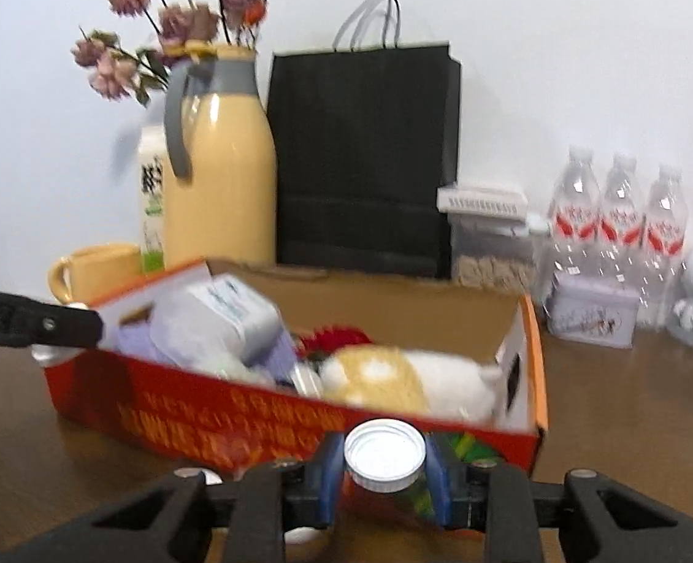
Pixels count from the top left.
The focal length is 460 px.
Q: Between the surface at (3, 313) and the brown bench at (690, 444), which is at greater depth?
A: the brown bench at (690, 444)
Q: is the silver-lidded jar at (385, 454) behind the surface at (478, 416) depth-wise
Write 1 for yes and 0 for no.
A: 0
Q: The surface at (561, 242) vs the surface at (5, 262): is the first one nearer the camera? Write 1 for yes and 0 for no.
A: 1
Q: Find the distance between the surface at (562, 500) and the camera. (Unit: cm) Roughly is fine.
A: 8 cm
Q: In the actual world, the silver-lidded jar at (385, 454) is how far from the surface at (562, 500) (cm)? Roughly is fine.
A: 6 cm
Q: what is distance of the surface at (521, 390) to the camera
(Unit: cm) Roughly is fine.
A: 24 cm
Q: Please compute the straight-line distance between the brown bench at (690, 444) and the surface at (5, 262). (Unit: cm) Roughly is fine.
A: 160 cm
